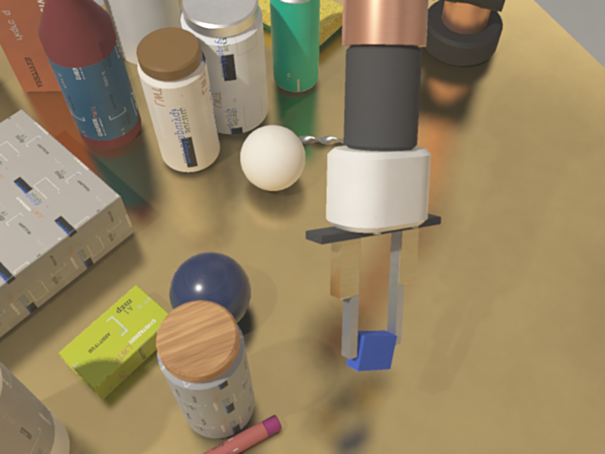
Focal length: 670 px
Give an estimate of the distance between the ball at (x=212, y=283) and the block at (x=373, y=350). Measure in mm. Roughly 162 millimetres.
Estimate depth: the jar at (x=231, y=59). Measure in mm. Looks like 653 millimetres.
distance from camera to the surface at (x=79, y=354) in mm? 580 millimetres.
